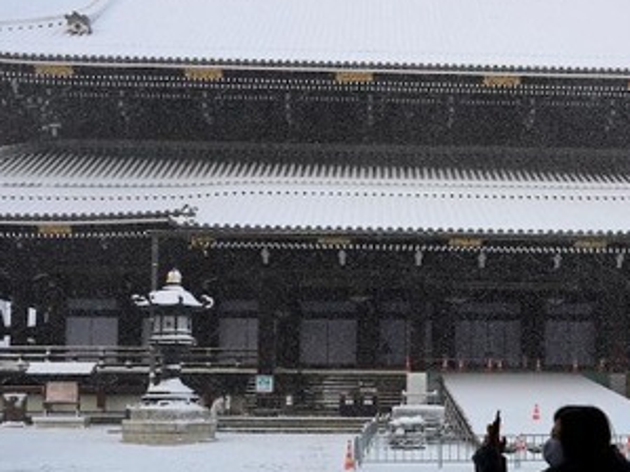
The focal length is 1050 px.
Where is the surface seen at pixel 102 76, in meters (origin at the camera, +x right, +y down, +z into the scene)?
(-5.35, -4.03, 27.56)

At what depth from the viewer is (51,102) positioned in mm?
29148

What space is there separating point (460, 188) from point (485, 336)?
162 inches

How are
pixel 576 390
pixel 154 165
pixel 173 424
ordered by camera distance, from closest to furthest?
pixel 173 424
pixel 576 390
pixel 154 165

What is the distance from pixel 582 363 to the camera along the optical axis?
27.3 metres

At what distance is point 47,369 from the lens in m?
26.0

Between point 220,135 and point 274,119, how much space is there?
1.72 metres

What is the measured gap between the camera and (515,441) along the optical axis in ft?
57.6

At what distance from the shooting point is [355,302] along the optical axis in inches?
1094

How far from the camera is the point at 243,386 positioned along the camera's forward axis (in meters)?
26.3

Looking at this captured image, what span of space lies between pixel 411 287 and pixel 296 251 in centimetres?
333

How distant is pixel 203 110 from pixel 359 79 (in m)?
4.70

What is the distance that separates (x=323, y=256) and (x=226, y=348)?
367 centimetres

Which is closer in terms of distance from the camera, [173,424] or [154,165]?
[173,424]

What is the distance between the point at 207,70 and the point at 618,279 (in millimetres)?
11638

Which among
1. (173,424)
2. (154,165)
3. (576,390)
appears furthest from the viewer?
(154,165)

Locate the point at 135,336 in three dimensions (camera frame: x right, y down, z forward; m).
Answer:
(-4.57, 2.59, 27.66)

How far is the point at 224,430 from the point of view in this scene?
79.5ft

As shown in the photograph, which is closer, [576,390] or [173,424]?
[173,424]

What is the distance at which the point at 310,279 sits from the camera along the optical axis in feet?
87.0

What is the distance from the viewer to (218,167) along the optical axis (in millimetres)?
28570

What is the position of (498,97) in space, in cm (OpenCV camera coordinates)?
(488, -367, 2769)
